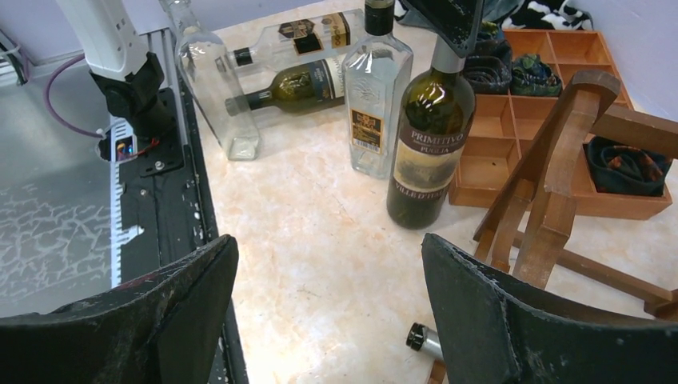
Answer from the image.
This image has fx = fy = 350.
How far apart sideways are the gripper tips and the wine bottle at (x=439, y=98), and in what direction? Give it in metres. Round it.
right 0.10 metres
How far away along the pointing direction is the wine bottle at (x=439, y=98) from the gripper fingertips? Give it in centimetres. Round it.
19 centimetres
